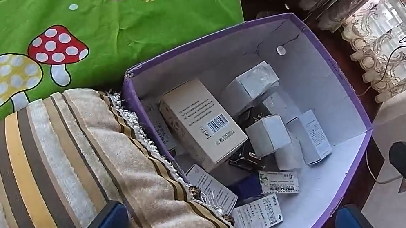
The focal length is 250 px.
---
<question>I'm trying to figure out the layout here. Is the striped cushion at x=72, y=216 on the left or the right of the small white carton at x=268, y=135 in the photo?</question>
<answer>left</answer>
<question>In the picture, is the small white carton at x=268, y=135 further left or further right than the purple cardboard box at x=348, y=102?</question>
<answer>left</answer>
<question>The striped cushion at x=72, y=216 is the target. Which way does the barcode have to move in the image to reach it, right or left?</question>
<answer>left</answer>
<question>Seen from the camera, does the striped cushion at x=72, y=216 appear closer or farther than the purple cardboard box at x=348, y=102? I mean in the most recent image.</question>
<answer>closer</answer>
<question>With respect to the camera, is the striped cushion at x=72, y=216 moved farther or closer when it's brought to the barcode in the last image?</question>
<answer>farther</answer>
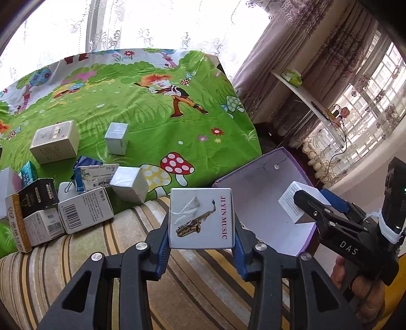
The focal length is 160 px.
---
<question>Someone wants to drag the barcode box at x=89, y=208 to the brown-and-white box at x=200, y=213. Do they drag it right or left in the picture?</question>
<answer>right</answer>
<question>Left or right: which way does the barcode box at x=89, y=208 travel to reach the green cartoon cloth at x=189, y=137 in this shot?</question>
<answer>right</answer>
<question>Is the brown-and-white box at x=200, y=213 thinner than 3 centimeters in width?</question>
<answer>No.</answer>
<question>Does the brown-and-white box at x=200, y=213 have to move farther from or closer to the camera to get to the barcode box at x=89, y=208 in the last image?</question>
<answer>farther</answer>
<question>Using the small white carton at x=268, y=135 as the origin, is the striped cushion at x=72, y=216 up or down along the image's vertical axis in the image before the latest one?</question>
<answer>down</answer>
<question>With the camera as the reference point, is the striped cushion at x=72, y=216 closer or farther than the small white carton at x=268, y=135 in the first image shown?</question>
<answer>closer</answer>
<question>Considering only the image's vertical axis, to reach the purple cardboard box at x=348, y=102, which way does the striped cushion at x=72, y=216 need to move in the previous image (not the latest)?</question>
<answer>up</answer>
